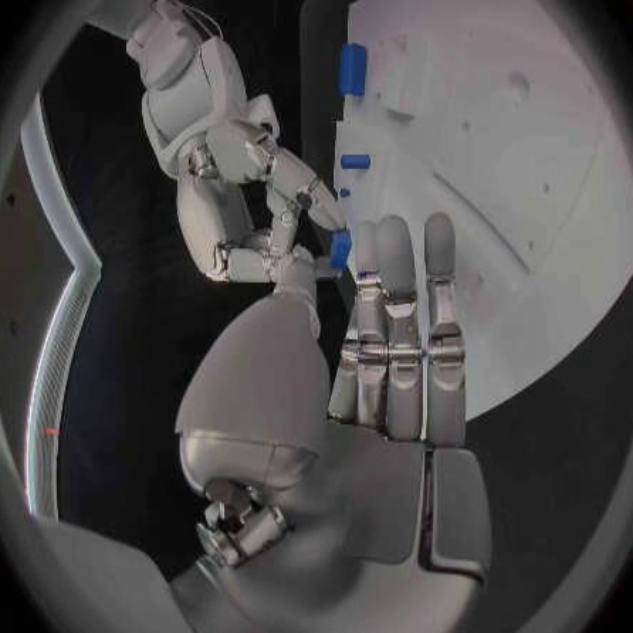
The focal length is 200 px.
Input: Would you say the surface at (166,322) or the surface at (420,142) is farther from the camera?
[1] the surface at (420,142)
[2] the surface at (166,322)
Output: [2]
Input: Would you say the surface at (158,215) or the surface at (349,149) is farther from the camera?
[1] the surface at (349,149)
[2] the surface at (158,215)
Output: [2]
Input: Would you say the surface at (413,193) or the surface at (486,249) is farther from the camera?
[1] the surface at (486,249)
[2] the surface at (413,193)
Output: [2]
